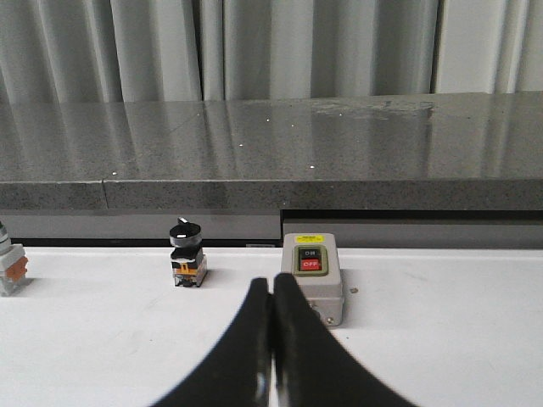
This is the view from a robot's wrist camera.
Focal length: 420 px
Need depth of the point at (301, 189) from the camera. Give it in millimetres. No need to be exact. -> 503mm.
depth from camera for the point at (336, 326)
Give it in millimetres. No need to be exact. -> 397mm.
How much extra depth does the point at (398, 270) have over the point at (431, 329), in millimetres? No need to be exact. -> 93mm.
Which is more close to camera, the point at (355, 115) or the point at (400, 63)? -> The point at (355, 115).
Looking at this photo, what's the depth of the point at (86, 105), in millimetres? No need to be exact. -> 1093mm.
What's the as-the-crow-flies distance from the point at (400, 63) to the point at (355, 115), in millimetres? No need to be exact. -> 315mm.
